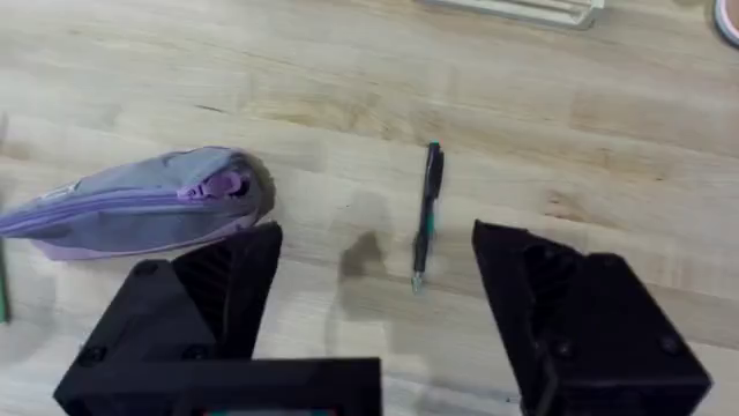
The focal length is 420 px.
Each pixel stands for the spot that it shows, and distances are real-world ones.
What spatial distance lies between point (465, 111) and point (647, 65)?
7.51 inches

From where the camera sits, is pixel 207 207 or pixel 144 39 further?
pixel 144 39

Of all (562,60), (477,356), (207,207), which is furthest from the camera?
(562,60)

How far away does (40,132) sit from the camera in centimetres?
44.3

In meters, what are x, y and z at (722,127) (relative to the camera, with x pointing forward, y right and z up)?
(0.419, 0.345, 0.074)

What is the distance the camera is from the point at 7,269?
0.426 m

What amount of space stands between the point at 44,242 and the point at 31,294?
93 mm

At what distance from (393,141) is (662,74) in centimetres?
28.1

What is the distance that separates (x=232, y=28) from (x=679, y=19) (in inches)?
18.34

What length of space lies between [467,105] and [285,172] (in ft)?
0.645

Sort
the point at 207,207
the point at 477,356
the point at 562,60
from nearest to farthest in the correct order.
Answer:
the point at 207,207 → the point at 477,356 → the point at 562,60

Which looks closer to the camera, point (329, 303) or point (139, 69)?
point (329, 303)

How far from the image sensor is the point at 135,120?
44.1 cm

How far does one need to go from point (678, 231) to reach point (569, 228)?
103 mm

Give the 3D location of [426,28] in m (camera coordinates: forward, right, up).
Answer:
(0.443, 0.054, 0.182)

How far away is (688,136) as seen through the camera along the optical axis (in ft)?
1.374

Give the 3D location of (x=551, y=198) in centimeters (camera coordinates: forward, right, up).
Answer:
(41.6, 17.4, 0.4)

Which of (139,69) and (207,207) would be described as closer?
(207,207)

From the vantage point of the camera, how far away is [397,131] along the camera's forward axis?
1.411ft

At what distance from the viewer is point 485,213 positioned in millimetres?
416

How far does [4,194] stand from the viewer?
43.6 centimetres

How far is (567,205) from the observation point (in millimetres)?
414

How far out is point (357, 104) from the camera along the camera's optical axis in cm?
43.5
